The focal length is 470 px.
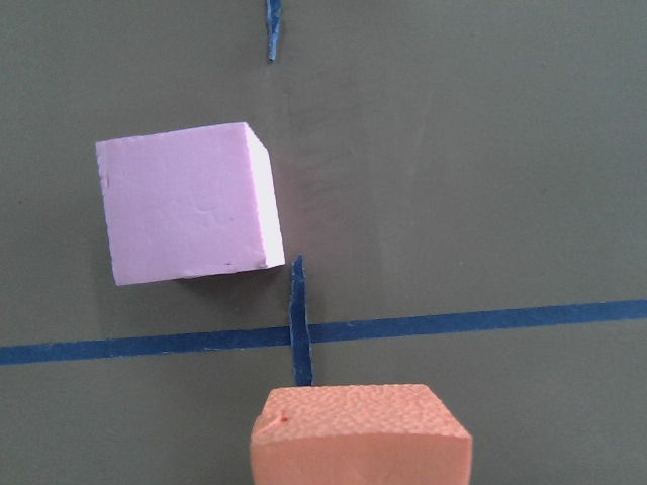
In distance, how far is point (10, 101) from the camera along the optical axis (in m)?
0.25

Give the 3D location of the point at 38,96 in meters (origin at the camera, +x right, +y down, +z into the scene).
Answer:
(-0.153, -0.080, 0.251)

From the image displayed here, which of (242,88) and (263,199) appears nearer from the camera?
(263,199)

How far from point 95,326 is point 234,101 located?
13.9cm

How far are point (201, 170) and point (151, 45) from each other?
10.8 centimetres

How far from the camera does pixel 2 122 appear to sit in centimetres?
25.1

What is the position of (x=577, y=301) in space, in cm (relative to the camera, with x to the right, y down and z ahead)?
(13.0, 2.9, 24.1)

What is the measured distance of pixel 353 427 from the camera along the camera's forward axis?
126 mm

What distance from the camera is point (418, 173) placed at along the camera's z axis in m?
0.24

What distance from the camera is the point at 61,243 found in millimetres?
249

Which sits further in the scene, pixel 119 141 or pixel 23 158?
pixel 23 158

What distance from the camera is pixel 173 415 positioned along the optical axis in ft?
0.80

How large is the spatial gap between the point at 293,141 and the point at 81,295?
13.8 cm

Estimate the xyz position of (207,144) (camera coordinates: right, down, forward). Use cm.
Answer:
(-4.6, -4.0, 18.8)

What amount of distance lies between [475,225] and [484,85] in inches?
2.90

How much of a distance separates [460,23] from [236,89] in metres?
0.12

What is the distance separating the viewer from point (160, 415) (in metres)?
0.24

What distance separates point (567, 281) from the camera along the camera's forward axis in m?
0.24

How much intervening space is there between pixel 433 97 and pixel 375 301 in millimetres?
111

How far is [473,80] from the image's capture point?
0.25 meters
